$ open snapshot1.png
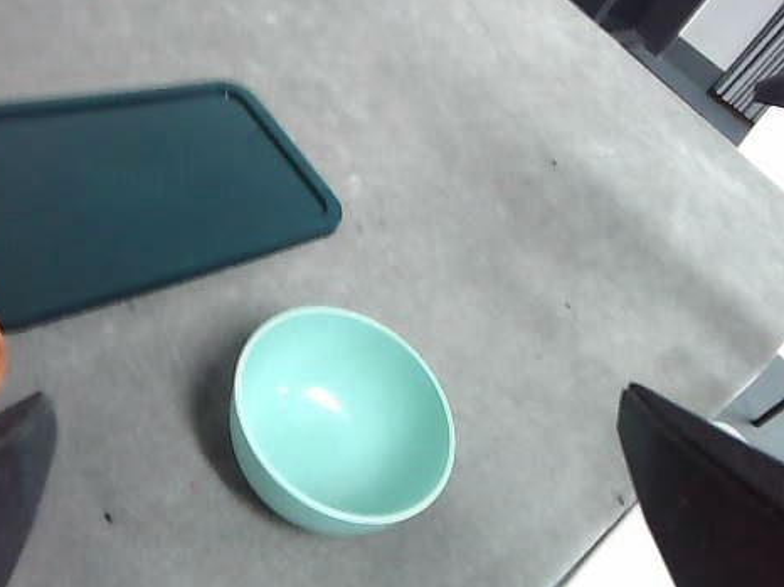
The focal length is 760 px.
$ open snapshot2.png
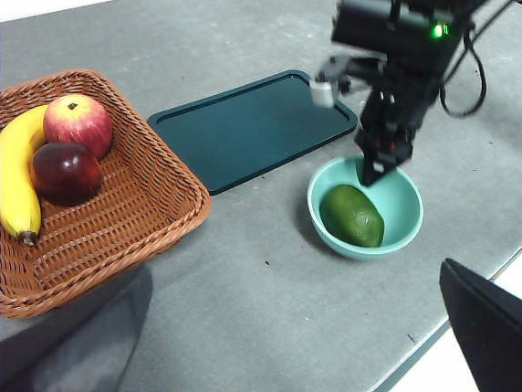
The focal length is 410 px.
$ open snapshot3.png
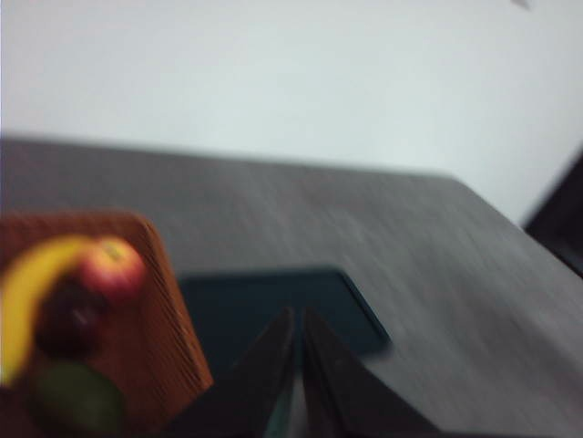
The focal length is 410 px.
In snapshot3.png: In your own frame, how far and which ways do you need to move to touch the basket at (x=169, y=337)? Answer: 123 millimeters left, 173 millimeters down and 226 millimeters forward.
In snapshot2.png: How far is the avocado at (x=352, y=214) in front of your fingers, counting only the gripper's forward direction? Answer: 291 millimeters.
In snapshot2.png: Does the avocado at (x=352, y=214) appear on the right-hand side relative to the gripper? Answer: Yep.
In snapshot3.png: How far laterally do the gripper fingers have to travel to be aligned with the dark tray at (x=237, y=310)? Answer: 77 millimeters left.
